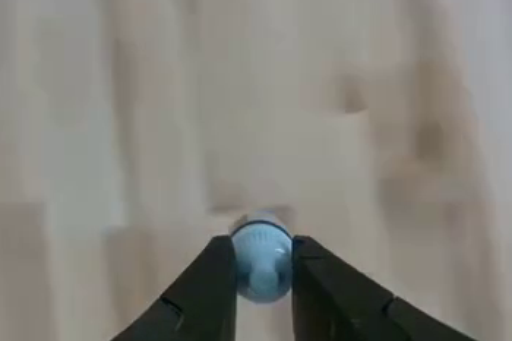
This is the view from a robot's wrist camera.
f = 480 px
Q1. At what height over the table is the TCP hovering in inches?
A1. 5.6 inches

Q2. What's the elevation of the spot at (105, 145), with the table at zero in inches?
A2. 0.0 inches

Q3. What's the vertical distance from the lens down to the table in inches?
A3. 9.9 inches

